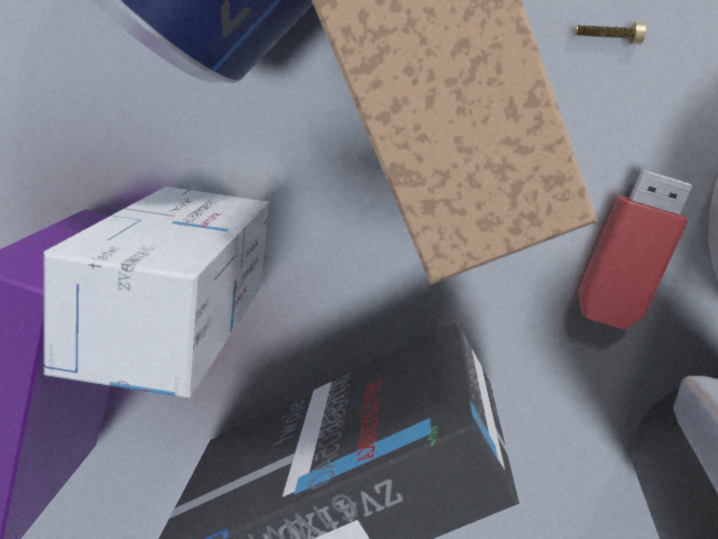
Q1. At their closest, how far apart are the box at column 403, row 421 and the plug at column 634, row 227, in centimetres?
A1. 3.5

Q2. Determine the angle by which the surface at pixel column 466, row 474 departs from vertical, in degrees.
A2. 90

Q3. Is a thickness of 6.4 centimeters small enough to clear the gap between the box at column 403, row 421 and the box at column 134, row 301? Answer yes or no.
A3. No

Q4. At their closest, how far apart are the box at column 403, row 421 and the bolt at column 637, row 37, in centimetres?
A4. 8.9

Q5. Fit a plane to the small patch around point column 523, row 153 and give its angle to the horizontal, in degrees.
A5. 0

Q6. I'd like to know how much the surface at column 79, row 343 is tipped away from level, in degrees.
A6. 0

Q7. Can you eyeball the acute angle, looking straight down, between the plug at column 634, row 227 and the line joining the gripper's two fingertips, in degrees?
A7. 75

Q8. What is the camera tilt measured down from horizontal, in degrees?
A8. 72

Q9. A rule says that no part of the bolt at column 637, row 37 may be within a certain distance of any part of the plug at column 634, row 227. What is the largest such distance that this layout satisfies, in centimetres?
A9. 3.4

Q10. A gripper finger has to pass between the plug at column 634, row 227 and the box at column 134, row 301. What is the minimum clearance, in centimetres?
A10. 9.7

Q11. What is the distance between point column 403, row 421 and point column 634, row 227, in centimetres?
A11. 8.6

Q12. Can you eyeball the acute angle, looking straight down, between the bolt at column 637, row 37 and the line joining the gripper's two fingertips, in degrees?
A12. 2

